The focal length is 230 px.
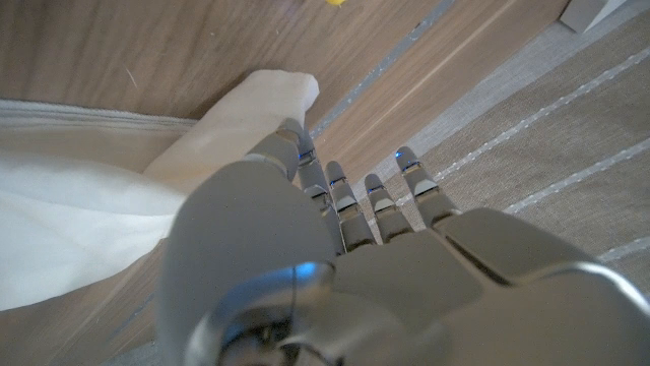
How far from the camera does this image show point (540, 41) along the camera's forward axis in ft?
1.320

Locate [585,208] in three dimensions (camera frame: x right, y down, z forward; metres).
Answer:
(0.414, 0.028, 0.352)

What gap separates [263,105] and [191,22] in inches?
2.36

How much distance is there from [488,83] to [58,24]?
0.566 metres

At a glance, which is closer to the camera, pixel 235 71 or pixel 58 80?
pixel 58 80

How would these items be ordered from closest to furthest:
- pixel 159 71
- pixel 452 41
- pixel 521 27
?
pixel 159 71 < pixel 452 41 < pixel 521 27

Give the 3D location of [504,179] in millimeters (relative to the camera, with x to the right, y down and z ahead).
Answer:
(331, -16, 406)

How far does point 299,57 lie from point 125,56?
11.8 centimetres

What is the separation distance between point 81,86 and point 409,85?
33.7 cm

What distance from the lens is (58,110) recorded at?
135 millimetres

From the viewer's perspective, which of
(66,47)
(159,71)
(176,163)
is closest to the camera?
(66,47)

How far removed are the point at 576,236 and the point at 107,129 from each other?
59.1 cm

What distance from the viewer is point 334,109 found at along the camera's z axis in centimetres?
27.5

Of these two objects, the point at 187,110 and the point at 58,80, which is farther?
the point at 187,110

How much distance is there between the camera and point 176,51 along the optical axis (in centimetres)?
14.3

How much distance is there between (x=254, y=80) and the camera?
175 millimetres

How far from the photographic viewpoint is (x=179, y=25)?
13.4 centimetres

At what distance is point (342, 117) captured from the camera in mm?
297

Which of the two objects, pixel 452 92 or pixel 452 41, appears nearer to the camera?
pixel 452 41

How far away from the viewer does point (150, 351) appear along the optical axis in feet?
2.538

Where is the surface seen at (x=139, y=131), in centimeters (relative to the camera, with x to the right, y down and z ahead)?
(-13.3, -3.9, 16.7)

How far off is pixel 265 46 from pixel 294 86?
1.29 inches

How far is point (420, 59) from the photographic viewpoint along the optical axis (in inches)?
11.18
